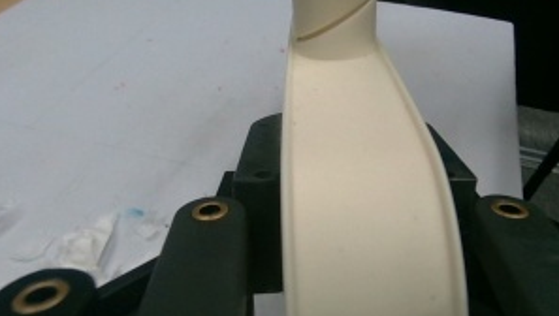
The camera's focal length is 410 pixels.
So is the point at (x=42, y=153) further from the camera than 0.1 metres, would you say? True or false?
true

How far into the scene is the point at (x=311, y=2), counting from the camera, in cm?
9.7 centimetres

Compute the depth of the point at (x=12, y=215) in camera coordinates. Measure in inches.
10.1 inches

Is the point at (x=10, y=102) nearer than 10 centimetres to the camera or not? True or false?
false

